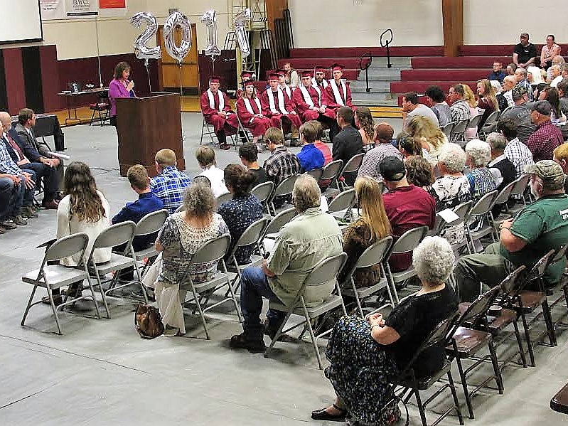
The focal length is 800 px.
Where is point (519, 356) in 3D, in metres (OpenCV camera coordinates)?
(1.56, 0.95, 5.31)

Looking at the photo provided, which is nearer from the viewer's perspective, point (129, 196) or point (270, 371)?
point (270, 371)

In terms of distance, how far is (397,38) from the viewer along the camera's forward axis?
1896cm

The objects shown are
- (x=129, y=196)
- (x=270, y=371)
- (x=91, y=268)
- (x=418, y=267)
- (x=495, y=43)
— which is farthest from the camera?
(x=495, y=43)

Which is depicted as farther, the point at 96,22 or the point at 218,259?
the point at 96,22

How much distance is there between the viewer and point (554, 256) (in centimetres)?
521

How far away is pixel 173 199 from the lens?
23.0 feet

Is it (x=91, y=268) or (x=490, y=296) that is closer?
(x=490, y=296)

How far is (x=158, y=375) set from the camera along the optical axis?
512 cm

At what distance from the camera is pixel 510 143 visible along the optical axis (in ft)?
25.7

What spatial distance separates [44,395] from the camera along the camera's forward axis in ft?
16.1

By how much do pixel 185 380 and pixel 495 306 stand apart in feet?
6.67

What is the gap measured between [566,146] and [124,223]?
372 cm

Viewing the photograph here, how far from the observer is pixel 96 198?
20.7 ft

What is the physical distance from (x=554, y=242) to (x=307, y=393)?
191cm

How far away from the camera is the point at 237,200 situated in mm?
6140

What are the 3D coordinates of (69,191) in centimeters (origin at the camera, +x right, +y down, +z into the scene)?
(-167, -17, 623)

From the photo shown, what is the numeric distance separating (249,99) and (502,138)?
6.89 metres

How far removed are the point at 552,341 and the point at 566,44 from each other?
42.9 feet

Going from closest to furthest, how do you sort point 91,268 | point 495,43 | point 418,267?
point 418,267 < point 91,268 < point 495,43

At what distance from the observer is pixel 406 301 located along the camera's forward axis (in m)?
4.18

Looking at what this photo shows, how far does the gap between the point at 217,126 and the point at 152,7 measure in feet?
31.0

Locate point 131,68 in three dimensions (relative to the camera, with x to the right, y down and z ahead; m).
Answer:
(-3.97, -3.77, 20.88)
